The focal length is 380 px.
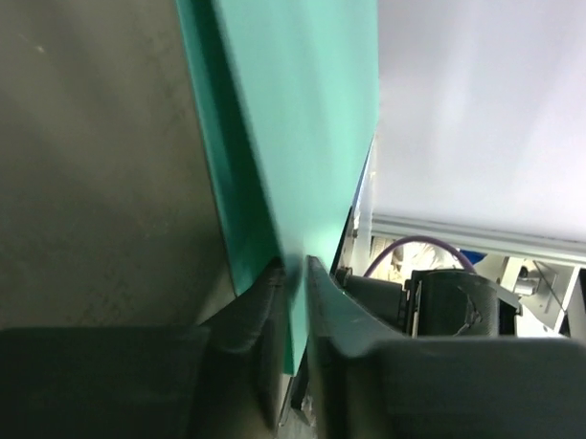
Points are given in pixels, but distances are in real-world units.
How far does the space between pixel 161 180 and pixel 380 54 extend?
0.47 m

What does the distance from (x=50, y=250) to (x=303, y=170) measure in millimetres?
109

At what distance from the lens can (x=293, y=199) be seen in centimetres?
15.0

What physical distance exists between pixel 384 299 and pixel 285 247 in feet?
0.67

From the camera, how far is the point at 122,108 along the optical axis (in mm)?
76

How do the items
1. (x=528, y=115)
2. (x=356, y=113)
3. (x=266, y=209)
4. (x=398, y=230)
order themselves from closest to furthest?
1. (x=266, y=209)
2. (x=356, y=113)
3. (x=528, y=115)
4. (x=398, y=230)

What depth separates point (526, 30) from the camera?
43.2 centimetres

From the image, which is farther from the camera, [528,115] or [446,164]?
[446,164]

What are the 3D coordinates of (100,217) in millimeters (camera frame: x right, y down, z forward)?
(-39, 0, 75)

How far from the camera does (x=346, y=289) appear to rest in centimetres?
33.1

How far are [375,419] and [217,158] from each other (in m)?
0.09

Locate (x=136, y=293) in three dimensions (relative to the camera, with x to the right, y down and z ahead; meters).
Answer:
(-0.037, 0.017, 0.088)

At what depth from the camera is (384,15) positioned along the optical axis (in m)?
0.45

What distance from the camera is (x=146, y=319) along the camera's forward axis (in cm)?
9.5

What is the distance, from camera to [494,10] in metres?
0.42

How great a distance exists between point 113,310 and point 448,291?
0.27 meters

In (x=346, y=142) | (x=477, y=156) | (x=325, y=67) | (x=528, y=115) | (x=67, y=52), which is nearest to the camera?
(x=67, y=52)

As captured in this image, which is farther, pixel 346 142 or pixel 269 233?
pixel 346 142

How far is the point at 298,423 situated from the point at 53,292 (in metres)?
0.28

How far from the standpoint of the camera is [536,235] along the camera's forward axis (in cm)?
66.5

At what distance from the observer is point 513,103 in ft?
1.64

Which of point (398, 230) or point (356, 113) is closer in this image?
point (356, 113)

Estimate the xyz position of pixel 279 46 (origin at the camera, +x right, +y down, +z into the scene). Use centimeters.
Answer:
(-0.5, -6.1, 13.0)
